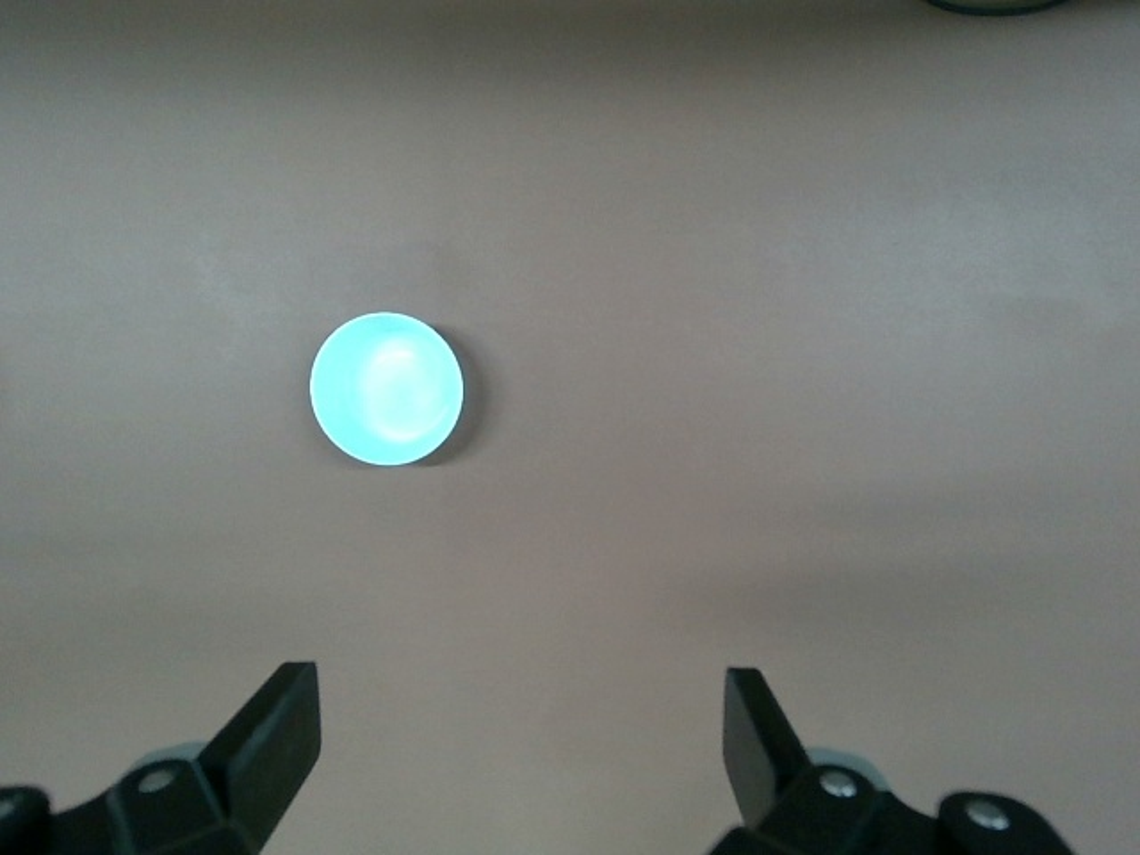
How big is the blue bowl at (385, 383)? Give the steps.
Physical span ≈ 12.2 cm
Edges: (310, 389), (462, 389)
Apparent span = 462 - 310 = 152 px
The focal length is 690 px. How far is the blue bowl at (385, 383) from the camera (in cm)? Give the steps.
Depth = focal length · physical span / apparent span = 690 · 12.2 / 152 = 55.4 cm
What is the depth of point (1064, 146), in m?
0.567
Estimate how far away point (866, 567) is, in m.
0.601
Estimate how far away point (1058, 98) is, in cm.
56.4
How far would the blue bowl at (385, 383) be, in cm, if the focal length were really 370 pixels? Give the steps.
Depth = focal length · physical span / apparent span = 370 · 12.2 / 152 = 29.7 cm
